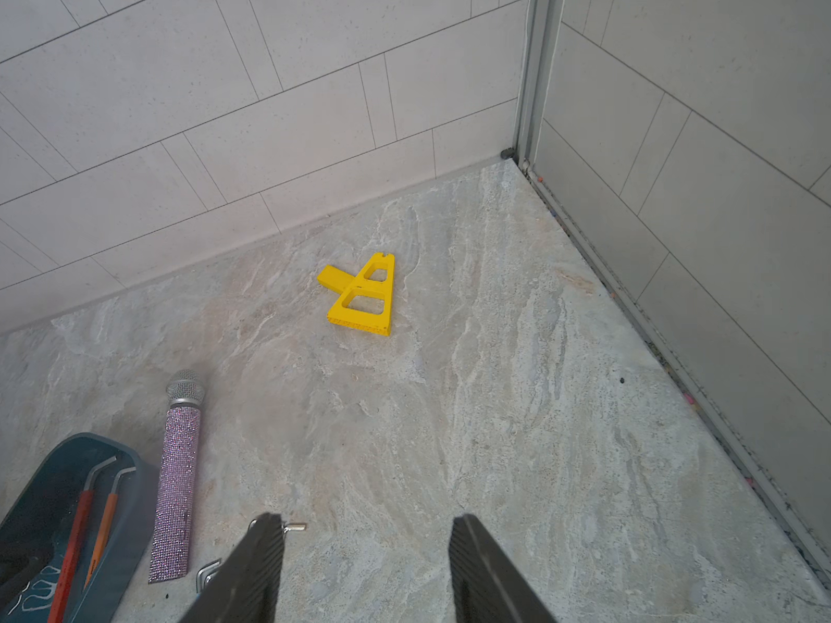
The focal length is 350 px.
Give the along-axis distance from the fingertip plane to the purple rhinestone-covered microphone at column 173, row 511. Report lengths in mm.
roughly 214 millimeters
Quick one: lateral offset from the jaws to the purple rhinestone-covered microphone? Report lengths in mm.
left by 230 millimeters
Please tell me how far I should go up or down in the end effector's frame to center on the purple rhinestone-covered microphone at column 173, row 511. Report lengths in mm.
down by 278 millimeters
